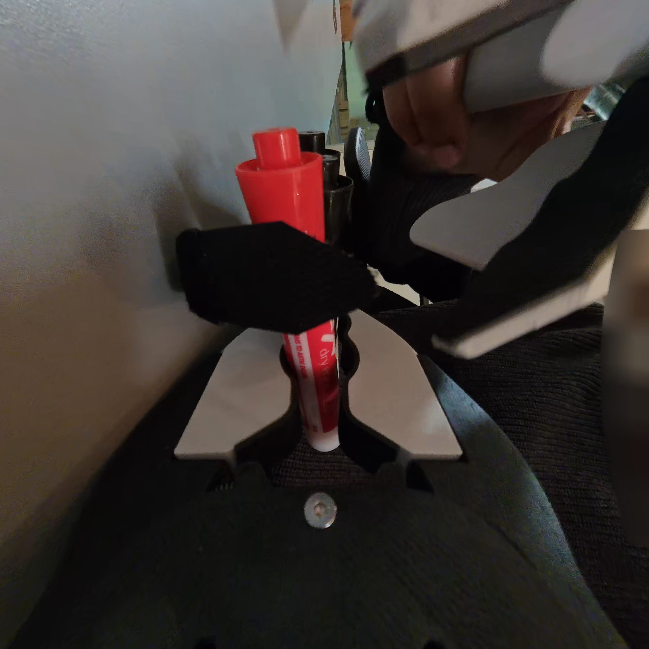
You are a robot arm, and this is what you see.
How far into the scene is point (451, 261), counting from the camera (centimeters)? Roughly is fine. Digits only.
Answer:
33
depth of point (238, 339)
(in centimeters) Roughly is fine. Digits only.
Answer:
10
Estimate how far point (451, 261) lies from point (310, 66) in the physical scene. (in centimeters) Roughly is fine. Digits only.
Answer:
25
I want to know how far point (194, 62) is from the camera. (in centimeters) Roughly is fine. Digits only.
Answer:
9
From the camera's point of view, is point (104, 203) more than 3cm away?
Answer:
yep
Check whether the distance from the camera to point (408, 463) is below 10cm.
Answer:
yep
